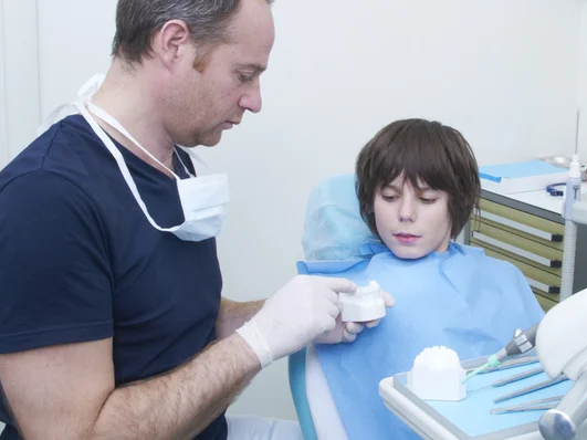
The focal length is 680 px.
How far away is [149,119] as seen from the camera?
1.10 meters

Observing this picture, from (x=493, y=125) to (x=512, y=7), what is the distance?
0.37m

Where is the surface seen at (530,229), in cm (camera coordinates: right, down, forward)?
(63, 3, 183)

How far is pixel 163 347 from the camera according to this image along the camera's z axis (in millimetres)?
1056

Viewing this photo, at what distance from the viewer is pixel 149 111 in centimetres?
109

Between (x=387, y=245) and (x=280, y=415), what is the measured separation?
85 centimetres

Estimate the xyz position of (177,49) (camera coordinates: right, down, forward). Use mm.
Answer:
(-180, -266, 1059)

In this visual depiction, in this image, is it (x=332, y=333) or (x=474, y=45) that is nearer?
(x=332, y=333)

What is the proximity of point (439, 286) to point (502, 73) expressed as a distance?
1142mm

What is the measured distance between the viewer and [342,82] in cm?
191

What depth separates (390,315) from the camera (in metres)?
1.22

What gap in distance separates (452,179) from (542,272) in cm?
67

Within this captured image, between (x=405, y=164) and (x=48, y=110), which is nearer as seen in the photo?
(x=405, y=164)

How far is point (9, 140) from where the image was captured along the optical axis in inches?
63.1

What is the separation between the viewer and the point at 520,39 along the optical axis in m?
2.18

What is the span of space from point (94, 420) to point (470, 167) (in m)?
0.86

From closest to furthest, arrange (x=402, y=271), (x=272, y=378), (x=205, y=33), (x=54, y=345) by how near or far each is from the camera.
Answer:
(x=54, y=345), (x=205, y=33), (x=402, y=271), (x=272, y=378)

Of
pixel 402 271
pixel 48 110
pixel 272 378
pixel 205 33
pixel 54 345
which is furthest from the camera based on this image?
pixel 272 378

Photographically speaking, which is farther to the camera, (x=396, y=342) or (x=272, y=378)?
(x=272, y=378)

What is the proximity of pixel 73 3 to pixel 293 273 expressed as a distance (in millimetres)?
924

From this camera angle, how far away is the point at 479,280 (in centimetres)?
133

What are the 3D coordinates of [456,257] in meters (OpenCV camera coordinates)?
(0.32, 0.07, 1.36)

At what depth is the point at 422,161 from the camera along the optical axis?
1.30 metres
